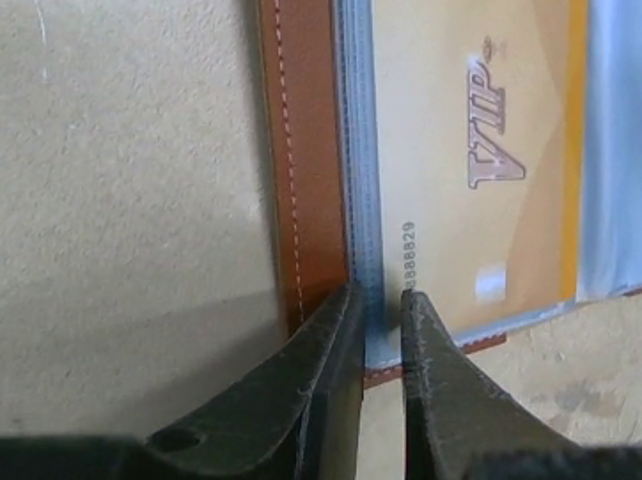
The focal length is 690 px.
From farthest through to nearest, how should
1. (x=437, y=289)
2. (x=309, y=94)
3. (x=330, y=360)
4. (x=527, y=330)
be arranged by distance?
(x=527, y=330), (x=437, y=289), (x=309, y=94), (x=330, y=360)

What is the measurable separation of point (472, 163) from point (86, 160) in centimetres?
7.8

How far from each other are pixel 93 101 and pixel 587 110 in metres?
0.11

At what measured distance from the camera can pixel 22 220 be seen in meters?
0.12

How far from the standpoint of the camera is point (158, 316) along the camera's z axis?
0.14m

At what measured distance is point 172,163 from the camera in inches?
5.25

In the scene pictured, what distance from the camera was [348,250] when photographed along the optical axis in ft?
0.48

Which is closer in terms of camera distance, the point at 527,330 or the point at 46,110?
the point at 46,110

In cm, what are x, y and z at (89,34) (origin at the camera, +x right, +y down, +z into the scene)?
(-3.9, -3.5, 12.2)

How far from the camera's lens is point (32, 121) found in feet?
0.40

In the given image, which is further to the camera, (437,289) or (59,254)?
(437,289)

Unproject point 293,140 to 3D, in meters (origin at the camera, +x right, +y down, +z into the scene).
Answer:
(-0.005, -0.019, 0.135)

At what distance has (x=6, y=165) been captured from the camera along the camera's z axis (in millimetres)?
122

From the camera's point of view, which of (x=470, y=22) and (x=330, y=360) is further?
(x=470, y=22)

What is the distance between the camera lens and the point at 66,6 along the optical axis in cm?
11.9

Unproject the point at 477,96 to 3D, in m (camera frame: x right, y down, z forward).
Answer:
(0.034, -0.031, 0.145)

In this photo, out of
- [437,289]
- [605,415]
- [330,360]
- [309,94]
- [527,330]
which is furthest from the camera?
[605,415]

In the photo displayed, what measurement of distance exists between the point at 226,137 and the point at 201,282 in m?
0.03

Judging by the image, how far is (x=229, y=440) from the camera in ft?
0.25

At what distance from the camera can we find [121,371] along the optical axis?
13.9cm

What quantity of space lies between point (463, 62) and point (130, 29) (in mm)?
66

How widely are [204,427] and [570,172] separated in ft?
0.37
